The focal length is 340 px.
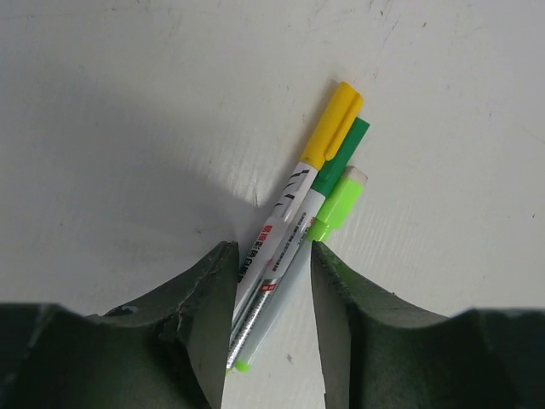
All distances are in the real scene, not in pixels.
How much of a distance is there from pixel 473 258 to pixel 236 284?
0.176m

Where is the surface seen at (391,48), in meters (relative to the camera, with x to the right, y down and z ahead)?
(0.059, -0.079, 0.164)

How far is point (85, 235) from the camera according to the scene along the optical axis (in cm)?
12.7

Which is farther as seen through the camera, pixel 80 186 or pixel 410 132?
pixel 410 132

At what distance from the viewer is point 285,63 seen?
144 mm

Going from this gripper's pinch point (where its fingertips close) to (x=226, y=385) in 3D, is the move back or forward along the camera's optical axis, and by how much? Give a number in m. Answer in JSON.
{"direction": "forward", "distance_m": 0.019}

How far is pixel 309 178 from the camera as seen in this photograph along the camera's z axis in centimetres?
15.8

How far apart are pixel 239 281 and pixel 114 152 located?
7.8 centimetres

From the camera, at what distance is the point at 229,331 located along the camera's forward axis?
12.4 centimetres

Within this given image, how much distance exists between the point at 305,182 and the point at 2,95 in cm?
11.8

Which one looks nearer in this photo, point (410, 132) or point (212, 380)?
point (212, 380)

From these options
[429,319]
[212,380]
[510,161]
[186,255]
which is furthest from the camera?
[510,161]

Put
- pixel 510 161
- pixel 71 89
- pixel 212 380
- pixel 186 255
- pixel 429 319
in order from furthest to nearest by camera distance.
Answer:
pixel 510 161 > pixel 186 255 > pixel 71 89 > pixel 212 380 > pixel 429 319

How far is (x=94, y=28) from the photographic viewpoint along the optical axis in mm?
114

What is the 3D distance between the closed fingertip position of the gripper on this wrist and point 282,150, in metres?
0.044

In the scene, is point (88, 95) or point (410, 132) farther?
point (410, 132)

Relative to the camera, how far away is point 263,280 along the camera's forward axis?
16.3 cm

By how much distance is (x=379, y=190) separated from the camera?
18.0cm

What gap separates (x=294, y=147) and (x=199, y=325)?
0.321 feet

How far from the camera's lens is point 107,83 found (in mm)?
119

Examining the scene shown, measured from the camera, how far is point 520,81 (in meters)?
0.207

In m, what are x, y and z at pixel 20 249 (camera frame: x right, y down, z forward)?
(-0.092, 0.015, 0.120)

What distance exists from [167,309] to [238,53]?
0.105 metres

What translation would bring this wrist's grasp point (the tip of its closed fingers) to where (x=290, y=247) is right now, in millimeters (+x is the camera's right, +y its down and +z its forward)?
(9, 1, 14)

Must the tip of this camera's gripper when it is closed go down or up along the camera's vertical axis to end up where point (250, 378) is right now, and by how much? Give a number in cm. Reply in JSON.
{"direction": "down", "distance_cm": 7.1}

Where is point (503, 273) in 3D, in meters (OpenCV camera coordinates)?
(0.172, 0.049, 0.247)
